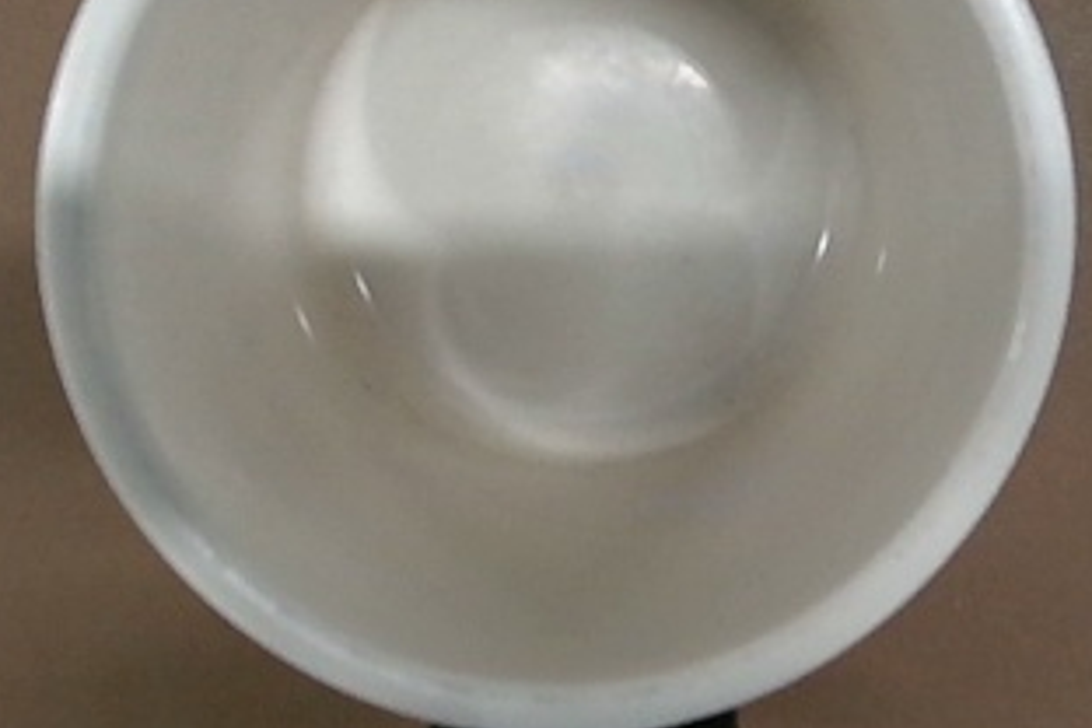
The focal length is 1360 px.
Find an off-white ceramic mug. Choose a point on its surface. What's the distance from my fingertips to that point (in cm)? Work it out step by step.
Where the fingertips would meet: at (597, 698), depth: about 16.4 cm
Off-white ceramic mug: at (558, 183), depth: about 21.1 cm
Forward = object depth - fingertip depth = 21.1 - 16.4 = 4.7 cm
Right of the fingertips: about -0.9 cm
Down from the fingertips: about -6.3 cm
Total distance = sqrt(forward^2 + right^2 + down^2) = sqrt(4.7^2 + (-0.9)^2 + (-6.3)^2) = 7.9 cm
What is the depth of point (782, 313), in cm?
20.8
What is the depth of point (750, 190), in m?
0.21
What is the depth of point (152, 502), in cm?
13.1
